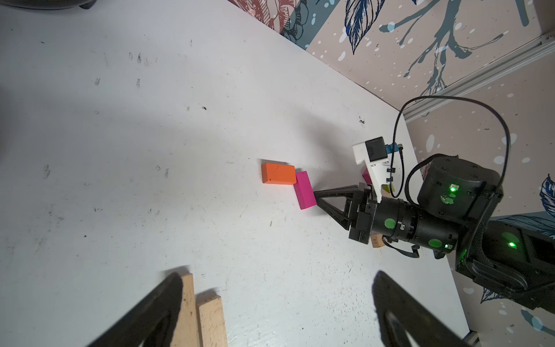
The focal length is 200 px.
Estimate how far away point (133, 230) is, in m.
0.204
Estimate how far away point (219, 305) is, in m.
0.217
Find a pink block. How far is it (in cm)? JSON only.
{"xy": [303, 188], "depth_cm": 33.8}
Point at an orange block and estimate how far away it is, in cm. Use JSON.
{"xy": [278, 174], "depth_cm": 31.6}
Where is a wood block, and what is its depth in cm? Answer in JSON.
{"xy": [211, 308], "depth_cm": 21.1}
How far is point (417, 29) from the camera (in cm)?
52.9
